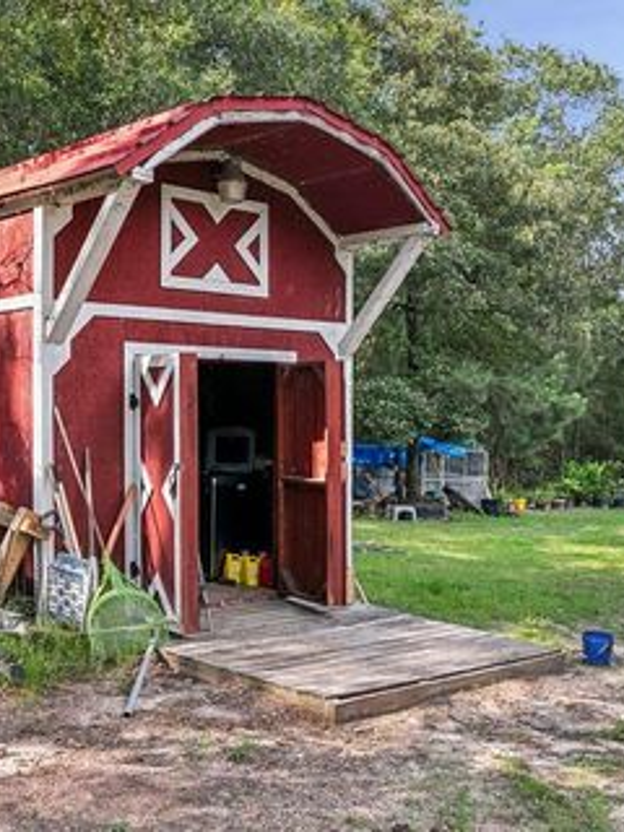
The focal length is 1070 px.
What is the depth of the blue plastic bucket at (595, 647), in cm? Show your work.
Endpoints: (598, 628), (598, 666)
Actual span ≈ 26.5 cm
Span in pixels = 666 − 628 = 38 px
Depth = focal length × actual span ÷ span in pixels = 1070 × 26.5 ÷ 38 = 746.2 cm
